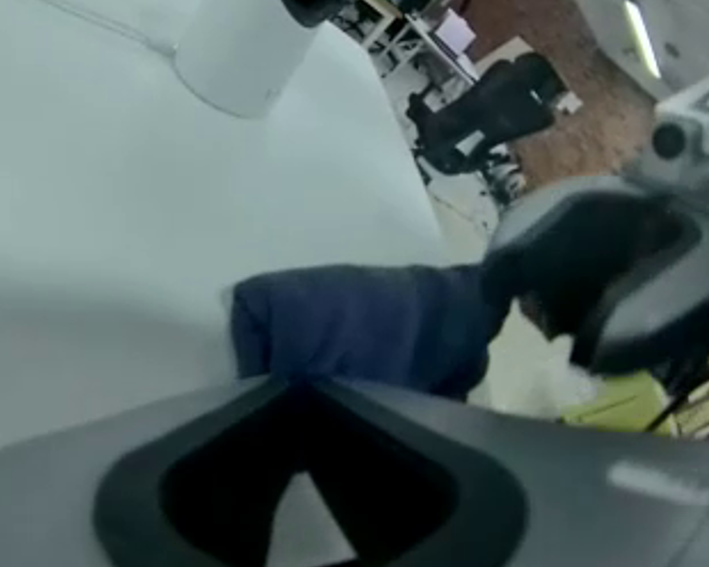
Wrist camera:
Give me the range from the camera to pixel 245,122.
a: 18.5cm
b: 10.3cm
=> a
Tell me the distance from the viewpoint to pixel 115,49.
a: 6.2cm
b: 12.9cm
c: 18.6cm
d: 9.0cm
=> b
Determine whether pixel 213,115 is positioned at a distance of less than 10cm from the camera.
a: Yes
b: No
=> b
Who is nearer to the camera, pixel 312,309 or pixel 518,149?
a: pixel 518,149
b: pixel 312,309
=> b
